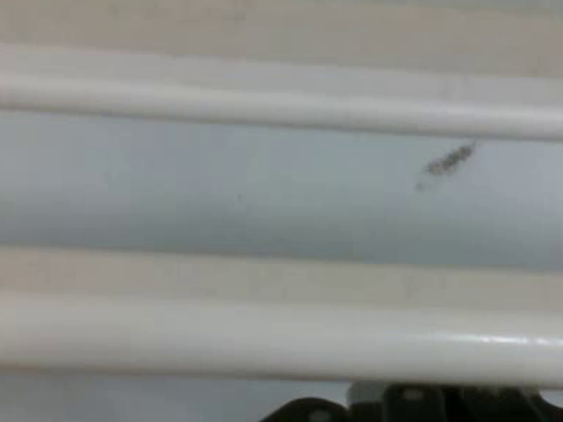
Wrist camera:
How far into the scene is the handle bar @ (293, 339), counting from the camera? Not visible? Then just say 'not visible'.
Approximately 135 mm
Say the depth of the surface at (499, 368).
Approximately 143 mm
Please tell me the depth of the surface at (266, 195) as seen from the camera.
Approximately 274 mm
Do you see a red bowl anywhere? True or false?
False
